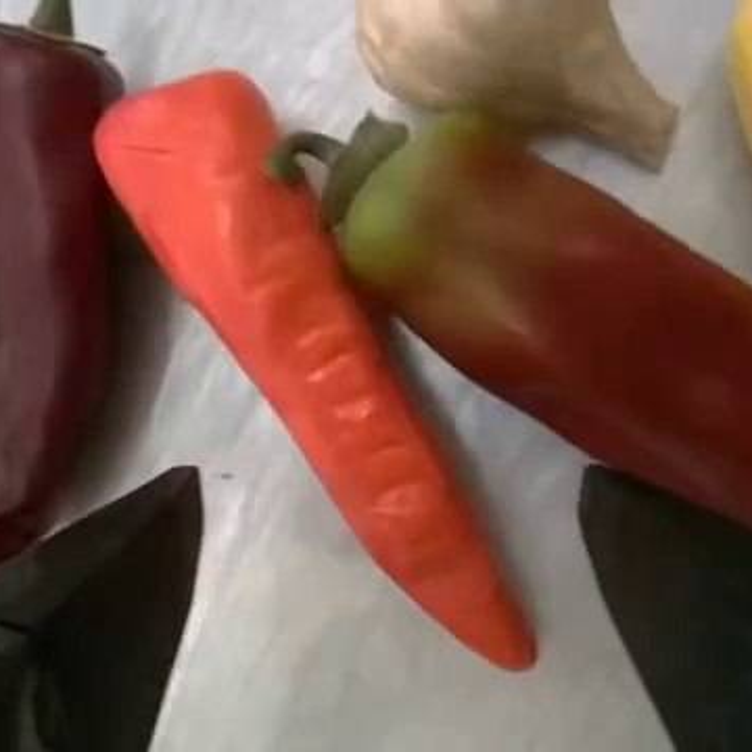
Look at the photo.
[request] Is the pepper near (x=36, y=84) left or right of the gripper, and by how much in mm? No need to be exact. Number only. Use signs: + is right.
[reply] -72
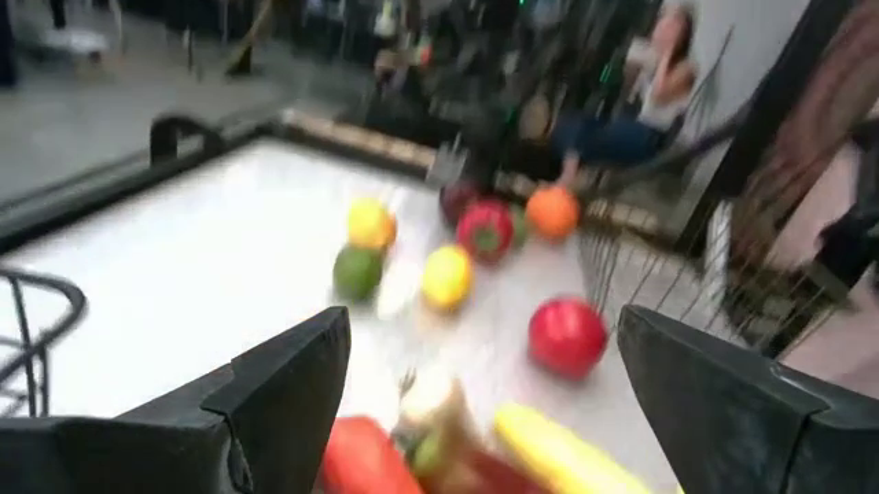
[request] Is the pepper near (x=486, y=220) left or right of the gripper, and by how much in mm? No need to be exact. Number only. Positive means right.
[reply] +39
